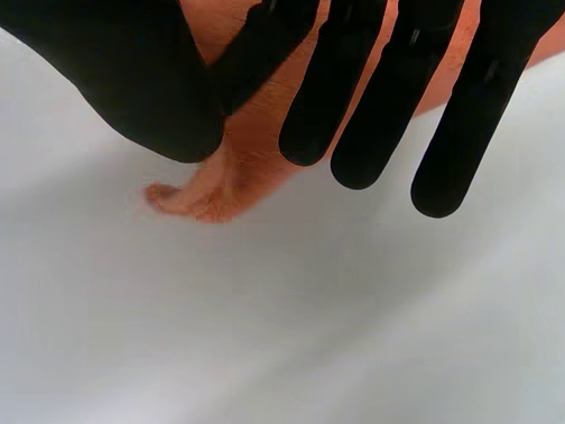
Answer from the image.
Prompt: What's the distance to the point at <443, 404> from the camera position?
A) 0.249 m B) 0.467 m
Response: A

Prompt: How far back from the lens is the point at <81, 332>?
A) 0.336 m B) 0.227 m
Response: B

Prompt: From the camera, how far is the point at <466, 219>?
A) 0.450 m B) 0.243 m C) 0.131 m
Response: B

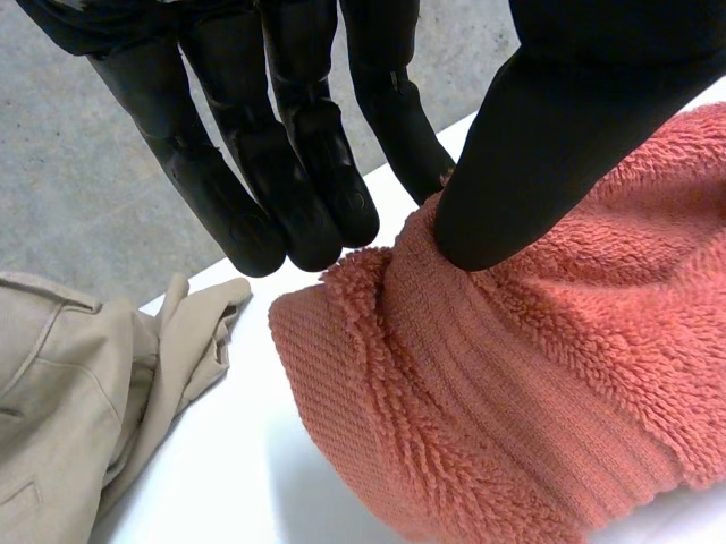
Prompt: What's the distance to the point at <285, 459> from the camera position?
A) 0.446 m B) 1.850 m C) 0.909 m D) 0.219 m
Response: D

Prompt: How far back from the lens is the point at <22, 333>?
A) 0.458 m B) 0.210 m
Response: B

Prompt: From the camera, how far is the point at <27, 177>?
A) 0.499 m B) 0.709 m
Response: A

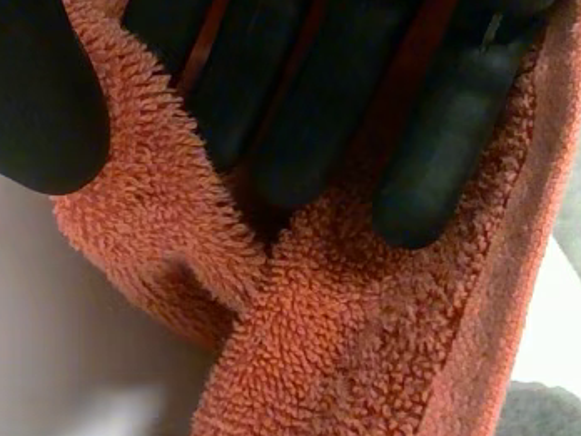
Prompt: What's the distance to the point at <548, 318> from the camera position?
A) 0.726 m B) 0.446 m
Response: B

Prompt: How far back from the lens is the point at <104, 375>?
A) 0.273 m B) 0.154 m
Response: B

Prompt: From the camera, how far is the point at <80, 388>?
A) 0.149 m B) 0.078 m
Response: A

